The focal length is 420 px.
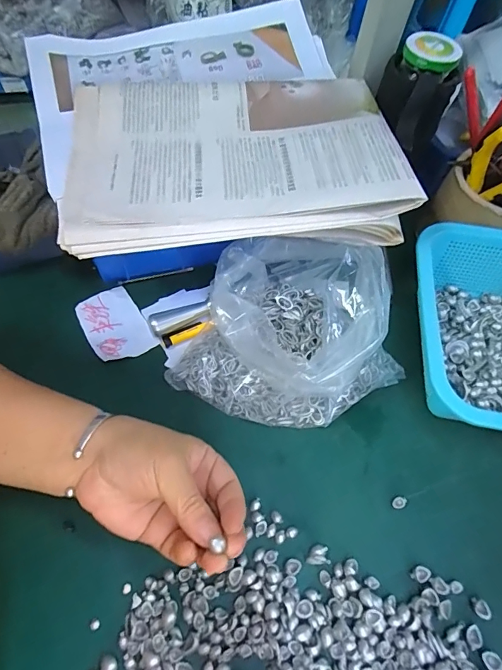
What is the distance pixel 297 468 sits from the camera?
34.4 centimetres

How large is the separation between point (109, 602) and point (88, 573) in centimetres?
2.5

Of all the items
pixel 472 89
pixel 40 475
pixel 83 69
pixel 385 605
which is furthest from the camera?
pixel 83 69

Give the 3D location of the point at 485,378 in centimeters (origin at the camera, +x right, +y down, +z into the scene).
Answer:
(21.3, 3.9, 38.9)

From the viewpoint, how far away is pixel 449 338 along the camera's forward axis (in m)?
0.407

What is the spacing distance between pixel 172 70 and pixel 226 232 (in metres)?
0.228

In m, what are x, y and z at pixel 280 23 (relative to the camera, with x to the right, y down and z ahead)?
(0.031, -0.336, 0.444)

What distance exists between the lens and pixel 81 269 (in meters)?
0.423

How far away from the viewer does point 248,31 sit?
1.451 feet

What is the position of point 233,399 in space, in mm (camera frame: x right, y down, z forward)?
(-15, 54, 360)

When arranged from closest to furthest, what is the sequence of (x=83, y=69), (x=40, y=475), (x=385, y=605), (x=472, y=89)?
(x=40, y=475), (x=385, y=605), (x=472, y=89), (x=83, y=69)

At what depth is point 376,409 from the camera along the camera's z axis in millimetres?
374

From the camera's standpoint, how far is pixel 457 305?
1.397 feet

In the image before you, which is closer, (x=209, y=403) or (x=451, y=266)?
(x=209, y=403)

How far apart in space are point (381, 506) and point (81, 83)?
0.476m

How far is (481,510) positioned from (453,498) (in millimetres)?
22

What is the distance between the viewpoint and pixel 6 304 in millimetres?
411

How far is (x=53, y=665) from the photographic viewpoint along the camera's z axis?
27.3 centimetres

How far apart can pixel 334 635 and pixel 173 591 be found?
11.2 cm

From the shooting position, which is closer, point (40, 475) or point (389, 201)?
point (40, 475)

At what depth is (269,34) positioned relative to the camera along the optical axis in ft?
1.461

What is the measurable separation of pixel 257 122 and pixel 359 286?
183mm

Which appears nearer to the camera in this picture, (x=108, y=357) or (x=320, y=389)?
(x=320, y=389)
